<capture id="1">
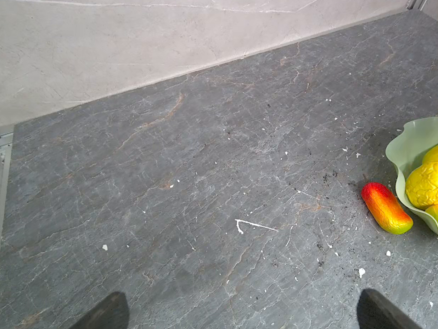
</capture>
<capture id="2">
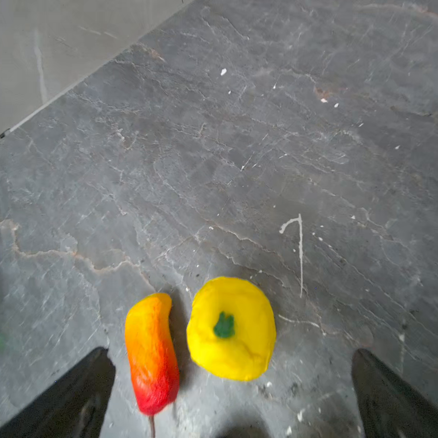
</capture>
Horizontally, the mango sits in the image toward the left.
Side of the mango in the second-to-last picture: right.
